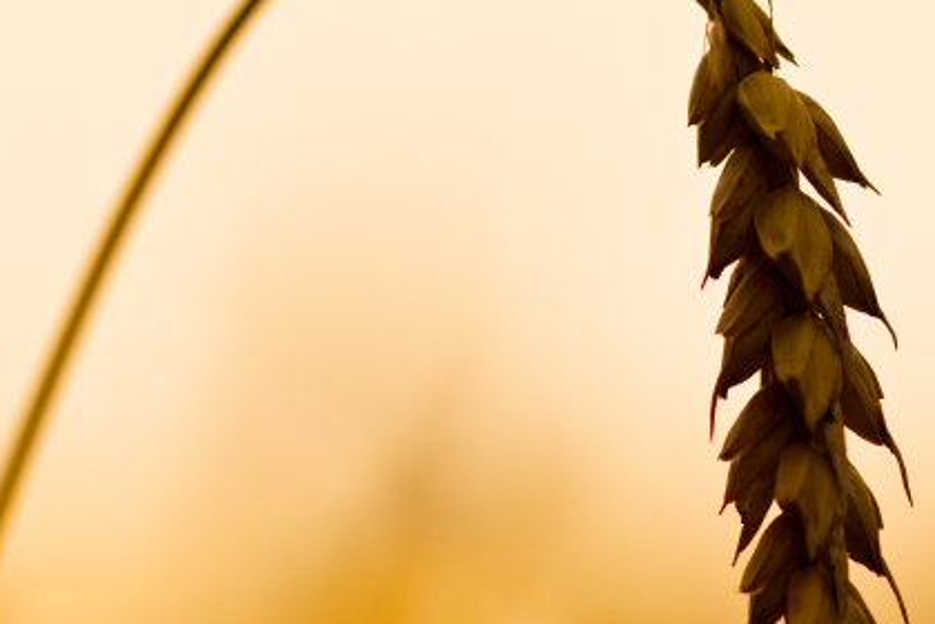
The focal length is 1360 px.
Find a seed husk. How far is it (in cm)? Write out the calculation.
Location: (853, 273)
Edges: (818, 208), (898, 344)
Size in pixels = sqrt((898 - 818)^2 + (344 - 208)^2) = 158 px
Physical size: about 1.4 cm
Depth = focal length * physical size / size in pixels = 1360 * 1.4 / 158 = 12.1 cm
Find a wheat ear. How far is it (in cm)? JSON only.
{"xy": [798, 413], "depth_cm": 11.9}
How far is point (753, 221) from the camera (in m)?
0.121
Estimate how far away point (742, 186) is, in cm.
11.9
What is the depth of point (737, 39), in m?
0.120
